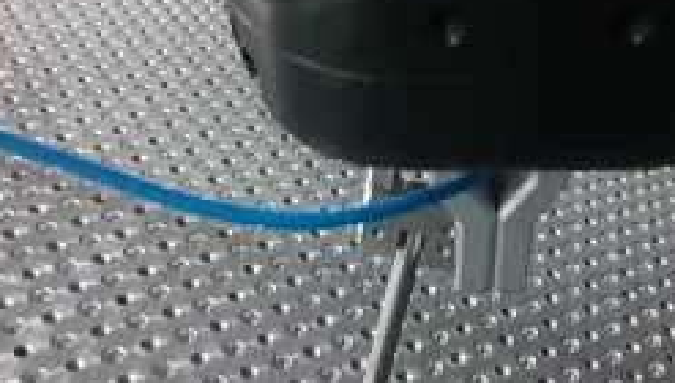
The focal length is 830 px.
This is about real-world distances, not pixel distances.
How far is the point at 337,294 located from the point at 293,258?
2.8 centimetres

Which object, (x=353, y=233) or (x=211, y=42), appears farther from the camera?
(x=211, y=42)

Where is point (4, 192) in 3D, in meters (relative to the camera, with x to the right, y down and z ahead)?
(-0.152, 0.001, 0.402)

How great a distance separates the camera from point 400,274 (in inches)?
9.64

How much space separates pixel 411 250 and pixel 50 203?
0.224m

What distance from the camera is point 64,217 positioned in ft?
1.290

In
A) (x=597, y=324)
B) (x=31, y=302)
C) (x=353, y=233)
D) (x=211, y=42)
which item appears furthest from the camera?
(x=211, y=42)

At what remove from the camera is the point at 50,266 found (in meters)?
0.364

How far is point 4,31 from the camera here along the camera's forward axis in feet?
1.746

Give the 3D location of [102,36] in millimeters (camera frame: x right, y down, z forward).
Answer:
(-147, -97, 549)

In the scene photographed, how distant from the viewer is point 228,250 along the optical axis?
393mm

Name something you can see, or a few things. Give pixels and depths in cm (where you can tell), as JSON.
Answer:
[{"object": "thin post", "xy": [378, 351], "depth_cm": 26.4}, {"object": "blue cable", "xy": [110, 181]}]

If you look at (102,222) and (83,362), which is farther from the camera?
(102,222)

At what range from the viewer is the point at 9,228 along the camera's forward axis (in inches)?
15.02

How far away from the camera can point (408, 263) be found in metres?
0.241

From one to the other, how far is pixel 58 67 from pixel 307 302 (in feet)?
0.767

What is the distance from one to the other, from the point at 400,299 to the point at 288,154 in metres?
0.229

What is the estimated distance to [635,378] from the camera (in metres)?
0.364
